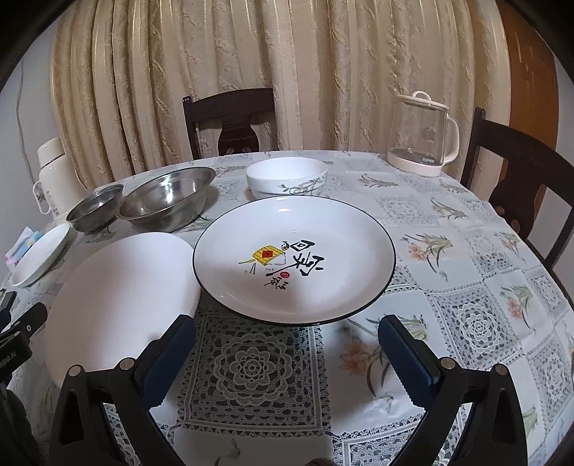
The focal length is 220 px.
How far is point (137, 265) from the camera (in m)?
0.215
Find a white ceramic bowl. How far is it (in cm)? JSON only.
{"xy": [280, 181], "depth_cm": 24.7}
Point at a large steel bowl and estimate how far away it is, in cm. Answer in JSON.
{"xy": [178, 188], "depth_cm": 31.7}
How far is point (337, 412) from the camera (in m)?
0.109
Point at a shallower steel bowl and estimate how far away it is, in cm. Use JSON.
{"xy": [102, 211], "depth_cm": 27.9}
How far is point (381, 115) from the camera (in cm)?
67.1
